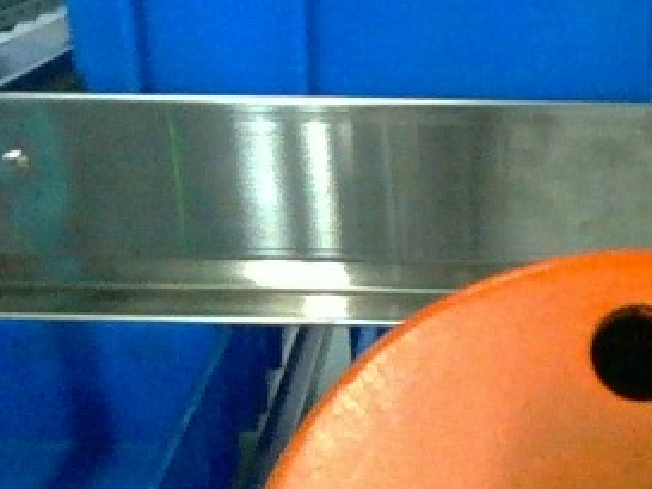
Of the surface at (x=574, y=153) and the surface at (x=380, y=358), the camera is closer to the surface at (x=380, y=358).
Straight-line distance, the surface at (x=72, y=382) to the surface at (x=531, y=237): 82.7 centimetres.
A string stretched from the surface at (x=574, y=153) to the surface at (x=139, y=98) would measure 16.4 centimetres.
